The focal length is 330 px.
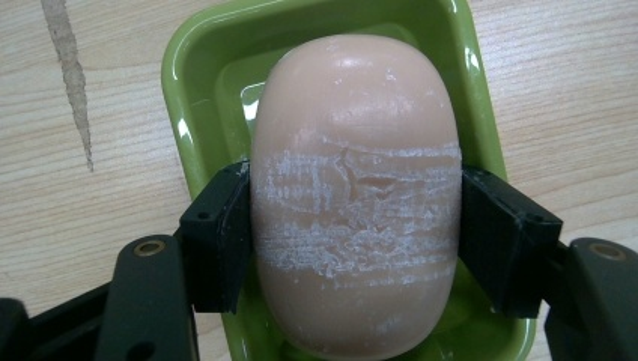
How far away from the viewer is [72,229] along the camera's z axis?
0.13 m

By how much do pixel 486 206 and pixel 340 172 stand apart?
3.5cm

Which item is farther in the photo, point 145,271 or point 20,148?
point 20,148

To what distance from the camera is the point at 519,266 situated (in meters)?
0.07

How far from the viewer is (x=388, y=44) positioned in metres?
0.08

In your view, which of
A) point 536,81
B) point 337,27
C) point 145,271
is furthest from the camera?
point 536,81

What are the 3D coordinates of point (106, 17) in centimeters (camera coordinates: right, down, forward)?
(-8.4, -6.5, 12.8)

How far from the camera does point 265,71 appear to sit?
0.12 m

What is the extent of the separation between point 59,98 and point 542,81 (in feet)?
0.64

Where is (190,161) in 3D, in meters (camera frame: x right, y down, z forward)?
(-0.037, -0.005, 0.093)

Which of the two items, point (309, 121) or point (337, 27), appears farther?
point (337, 27)

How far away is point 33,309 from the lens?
0.13 m

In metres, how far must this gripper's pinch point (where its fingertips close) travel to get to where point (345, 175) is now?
0.04

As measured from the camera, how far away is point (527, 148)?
0.13 metres

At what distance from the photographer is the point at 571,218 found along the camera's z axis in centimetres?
13.1

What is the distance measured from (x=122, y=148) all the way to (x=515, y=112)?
0.519 ft

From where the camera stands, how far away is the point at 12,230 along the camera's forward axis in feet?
0.44

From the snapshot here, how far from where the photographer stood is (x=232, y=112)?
11.4 centimetres

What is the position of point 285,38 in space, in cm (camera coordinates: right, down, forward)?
(-1.1, -4.6, 10.6)

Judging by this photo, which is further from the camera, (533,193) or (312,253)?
(533,193)

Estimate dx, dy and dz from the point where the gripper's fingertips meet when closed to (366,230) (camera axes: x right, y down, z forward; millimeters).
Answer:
(0, 9, -42)

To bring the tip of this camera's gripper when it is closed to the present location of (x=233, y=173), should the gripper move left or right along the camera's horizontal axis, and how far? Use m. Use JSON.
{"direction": "left", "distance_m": 0.033}

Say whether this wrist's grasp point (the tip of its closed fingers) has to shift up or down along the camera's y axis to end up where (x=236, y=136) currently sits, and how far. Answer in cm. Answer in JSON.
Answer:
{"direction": "up", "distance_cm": 1.8}

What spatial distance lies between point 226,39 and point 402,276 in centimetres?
8.3

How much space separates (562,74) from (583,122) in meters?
0.02

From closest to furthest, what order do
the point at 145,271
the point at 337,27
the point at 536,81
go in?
1. the point at 145,271
2. the point at 337,27
3. the point at 536,81
